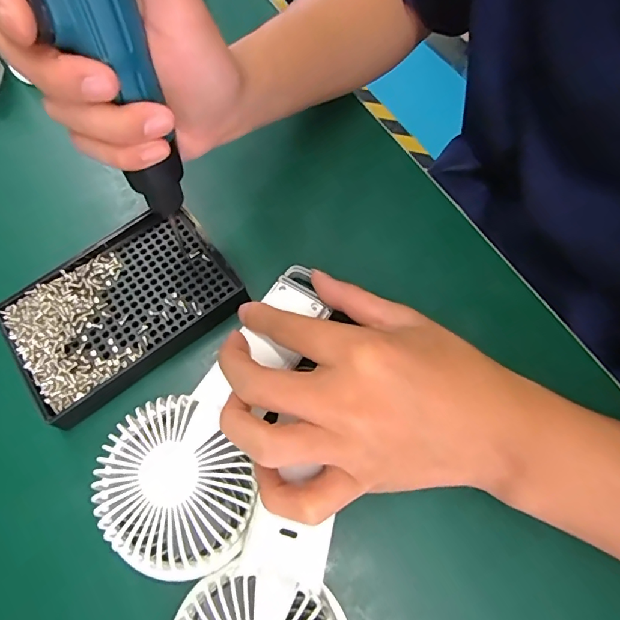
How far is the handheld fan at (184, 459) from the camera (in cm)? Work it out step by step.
Opposite edges: (292, 265), (172, 582)
True span ≈ 18.8 cm
Span in the image = √((292 - 172)² + (582 - 265)²) = 339 px
Focal length ≈ 460 px
Distance from the camera = focal length × true span / span in the image = 460 × 18.8 / 339 = 25.5 cm
